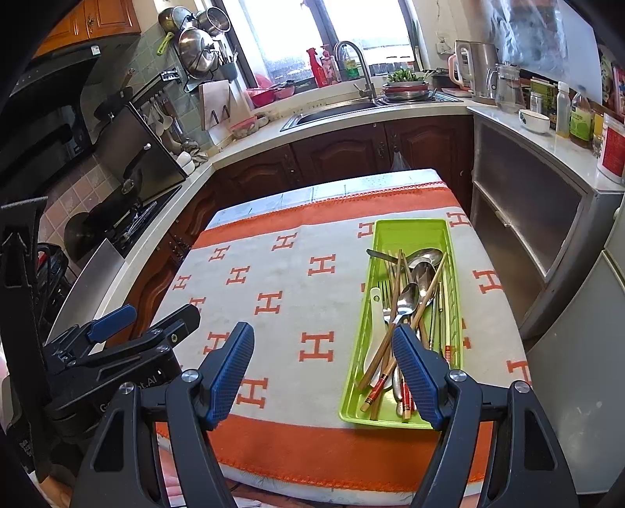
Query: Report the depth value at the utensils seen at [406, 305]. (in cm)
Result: 28.5
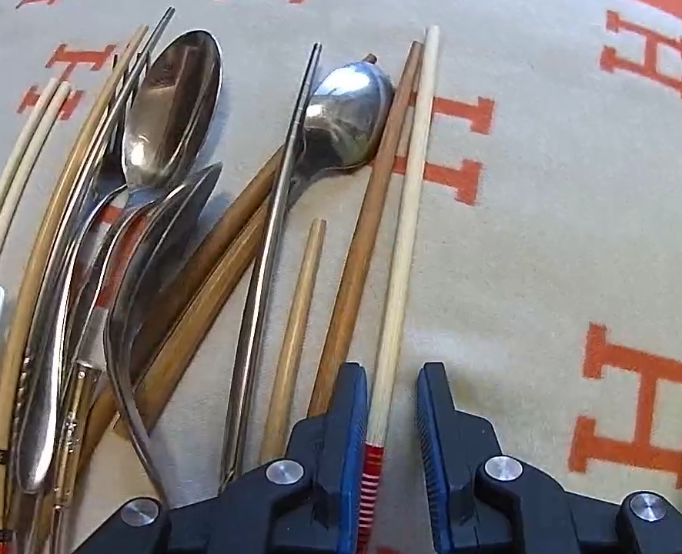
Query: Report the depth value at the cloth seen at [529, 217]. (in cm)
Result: 14.0
